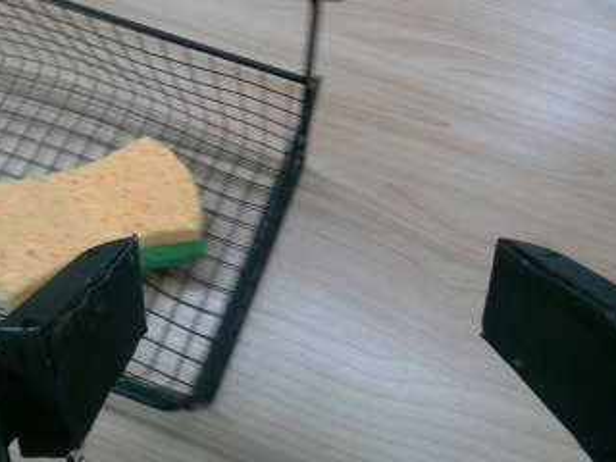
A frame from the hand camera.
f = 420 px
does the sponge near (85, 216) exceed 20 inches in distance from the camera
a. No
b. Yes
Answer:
a
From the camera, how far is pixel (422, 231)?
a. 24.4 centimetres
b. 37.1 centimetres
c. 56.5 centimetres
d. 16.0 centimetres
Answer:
a
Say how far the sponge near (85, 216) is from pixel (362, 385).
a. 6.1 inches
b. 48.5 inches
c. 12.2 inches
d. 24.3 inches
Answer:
a
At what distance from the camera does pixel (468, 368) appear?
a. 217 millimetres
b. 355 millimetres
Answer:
a
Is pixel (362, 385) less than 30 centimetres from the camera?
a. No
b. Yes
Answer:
b
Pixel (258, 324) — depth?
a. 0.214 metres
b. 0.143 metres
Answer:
a
